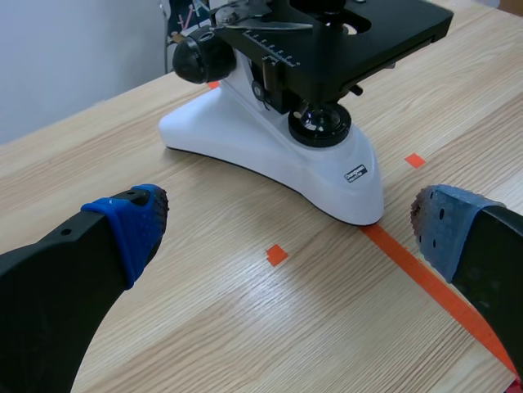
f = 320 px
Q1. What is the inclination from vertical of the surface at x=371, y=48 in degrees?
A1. ~86 deg

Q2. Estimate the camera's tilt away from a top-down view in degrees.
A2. ~37 deg

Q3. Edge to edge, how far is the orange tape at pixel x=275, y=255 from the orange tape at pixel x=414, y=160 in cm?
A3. ~19.5 cm

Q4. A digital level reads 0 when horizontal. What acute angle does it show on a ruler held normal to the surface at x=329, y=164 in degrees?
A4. ~60 deg

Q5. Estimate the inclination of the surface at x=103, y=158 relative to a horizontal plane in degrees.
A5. ~0 deg

